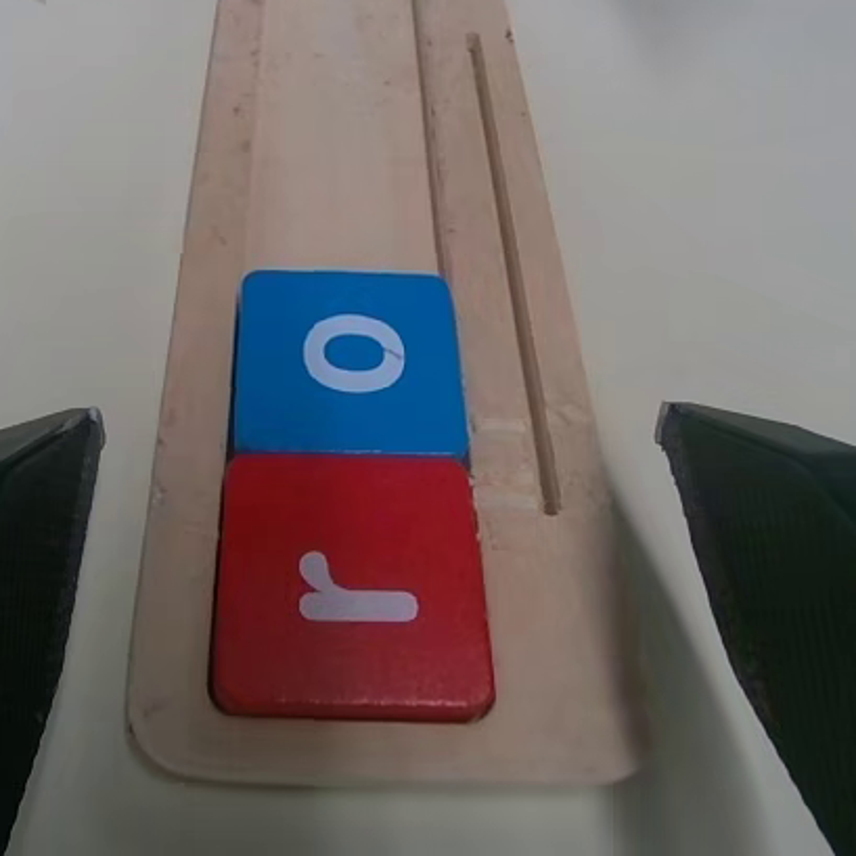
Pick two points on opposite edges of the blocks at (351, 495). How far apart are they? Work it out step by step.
True size ~ 3.2 cm
Endpoints: (222, 492), (473, 498)
Size in the image = sqrt((473 - 222)**2 + (498 - 492)**2) = 251 px
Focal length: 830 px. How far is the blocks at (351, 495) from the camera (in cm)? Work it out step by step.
Depth = focal length * true size / size in the image = 830 * 3.2 / 251 = 10.6 cm
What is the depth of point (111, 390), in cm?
13.2
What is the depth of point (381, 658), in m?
0.094
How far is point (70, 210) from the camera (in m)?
0.157
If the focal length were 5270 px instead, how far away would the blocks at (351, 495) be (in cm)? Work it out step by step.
Depth = focal length * true size / size in the image = 5270 * 3.2 / 251 = 67.2 cm
